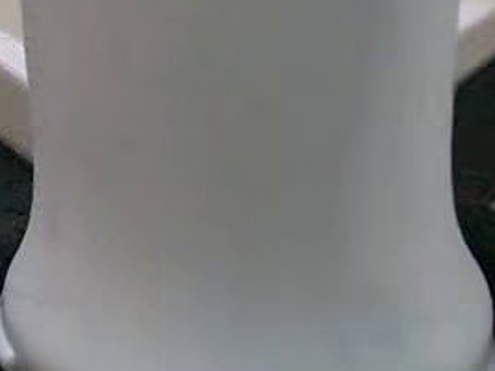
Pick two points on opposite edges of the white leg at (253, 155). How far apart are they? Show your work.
True size ≈ 3.4 cm
Edges: (36, 155), (447, 155)
Apparent size = 447 - 36 = 411 px
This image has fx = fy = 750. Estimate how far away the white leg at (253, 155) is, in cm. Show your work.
Distance = focal length × true size / apparent size = 750 × 3.4 / 411 = 6.2 cm
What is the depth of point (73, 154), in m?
0.060
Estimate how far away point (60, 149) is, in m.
0.062
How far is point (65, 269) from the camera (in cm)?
6.2
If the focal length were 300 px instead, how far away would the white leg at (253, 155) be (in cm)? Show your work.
Distance = focal length × true size / apparent size = 300 × 3.4 / 411 = 2.5 cm
